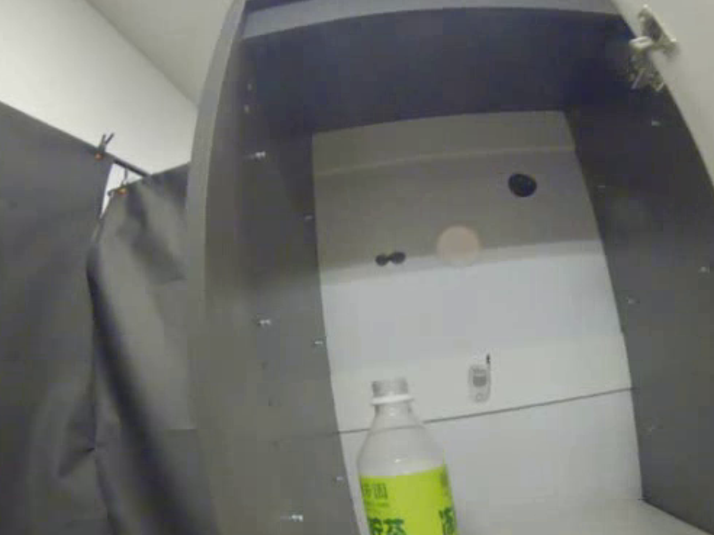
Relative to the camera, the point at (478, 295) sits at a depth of 21.6 in.
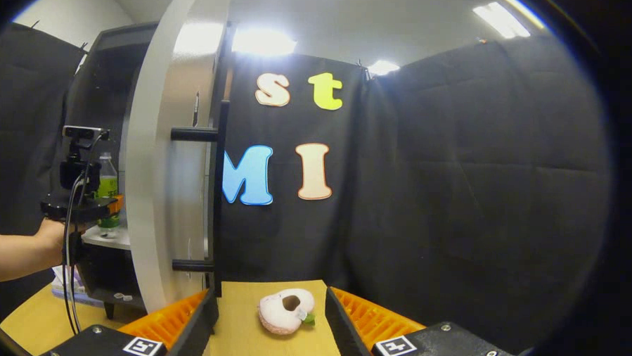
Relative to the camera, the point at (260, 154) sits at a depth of 38.5 in.
